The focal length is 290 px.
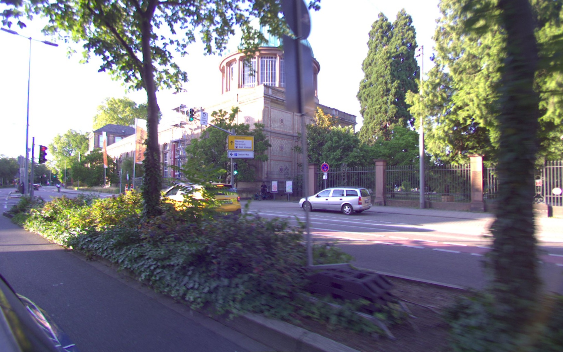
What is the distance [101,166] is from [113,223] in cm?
5924

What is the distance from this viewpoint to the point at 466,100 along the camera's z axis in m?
15.5

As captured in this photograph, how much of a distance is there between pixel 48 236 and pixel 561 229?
17.0 m

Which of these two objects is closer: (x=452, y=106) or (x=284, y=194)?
(x=452, y=106)

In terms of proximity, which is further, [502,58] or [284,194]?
[284,194]

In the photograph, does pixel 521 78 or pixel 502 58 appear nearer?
pixel 521 78

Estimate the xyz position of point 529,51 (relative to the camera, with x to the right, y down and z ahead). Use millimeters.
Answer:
(1823, -863, 2111)

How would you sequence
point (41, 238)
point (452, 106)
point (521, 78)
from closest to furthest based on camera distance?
1. point (521, 78)
2. point (41, 238)
3. point (452, 106)

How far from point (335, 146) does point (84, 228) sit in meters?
19.5

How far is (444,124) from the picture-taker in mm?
16233

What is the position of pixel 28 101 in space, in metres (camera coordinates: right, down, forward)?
(-12.57, -3.60, 14.82)

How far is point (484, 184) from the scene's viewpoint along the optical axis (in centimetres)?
1698

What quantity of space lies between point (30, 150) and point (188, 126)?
24.4m

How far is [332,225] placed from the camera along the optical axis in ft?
37.6

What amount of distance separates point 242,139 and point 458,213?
14740 mm

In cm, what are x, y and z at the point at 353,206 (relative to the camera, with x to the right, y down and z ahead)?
(404, 161, 1557)

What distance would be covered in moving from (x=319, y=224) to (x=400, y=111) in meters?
44.7

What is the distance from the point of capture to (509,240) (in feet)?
28.0

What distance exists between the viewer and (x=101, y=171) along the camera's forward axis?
5791cm

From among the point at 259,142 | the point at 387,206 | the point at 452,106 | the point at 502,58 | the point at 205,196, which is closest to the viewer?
the point at 502,58

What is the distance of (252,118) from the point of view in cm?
2877

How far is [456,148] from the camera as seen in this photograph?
1632 cm

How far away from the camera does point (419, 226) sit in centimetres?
1233
